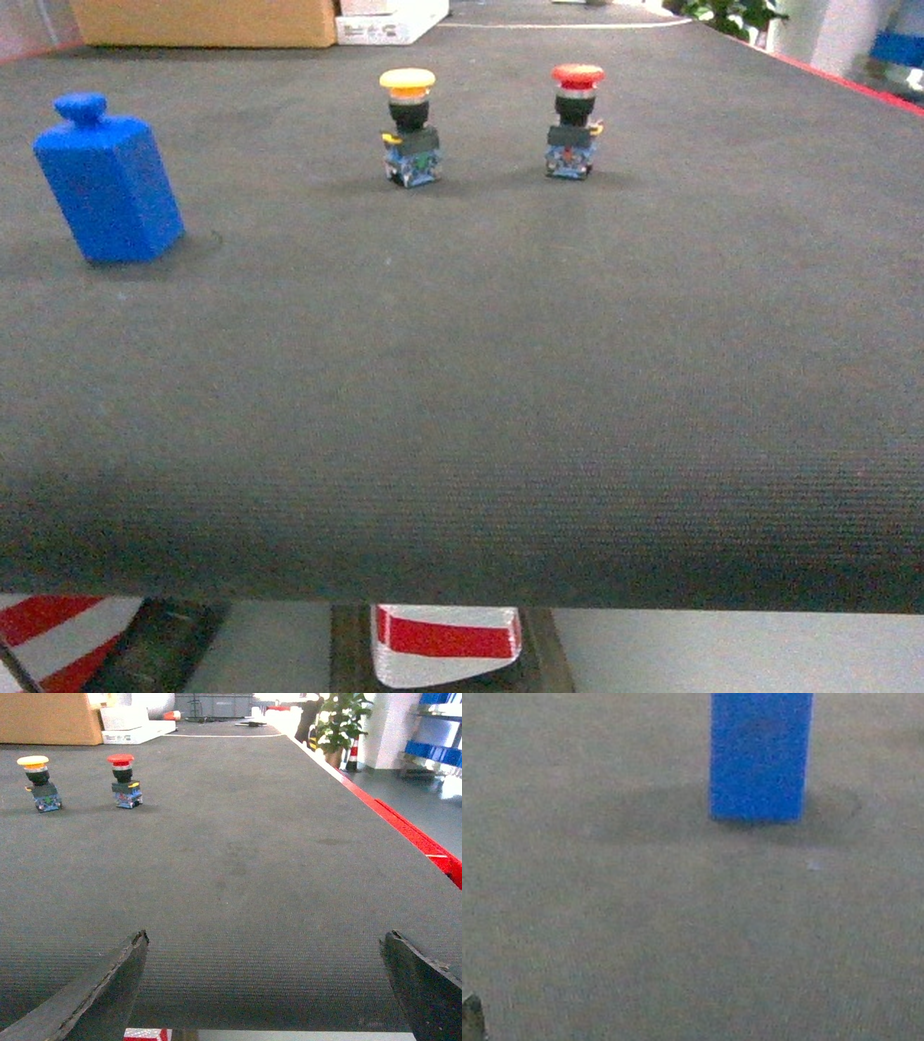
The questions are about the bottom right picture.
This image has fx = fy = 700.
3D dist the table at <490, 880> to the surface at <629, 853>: 0.063 m
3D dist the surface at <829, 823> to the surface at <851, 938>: 0.093 m
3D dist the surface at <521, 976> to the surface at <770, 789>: 0.155 m
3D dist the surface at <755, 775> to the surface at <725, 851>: 0.042 m
